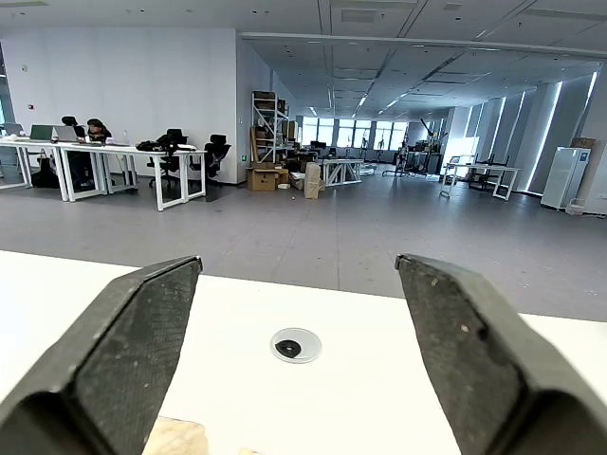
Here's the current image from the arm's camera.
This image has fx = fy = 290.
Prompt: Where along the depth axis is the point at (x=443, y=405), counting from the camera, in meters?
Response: Approximately 0.074 meters.

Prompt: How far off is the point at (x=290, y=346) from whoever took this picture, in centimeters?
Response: Depth: 33.1 centimeters.

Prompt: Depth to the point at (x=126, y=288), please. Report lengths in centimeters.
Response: 6.5 centimeters or so.

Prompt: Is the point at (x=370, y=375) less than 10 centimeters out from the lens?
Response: no

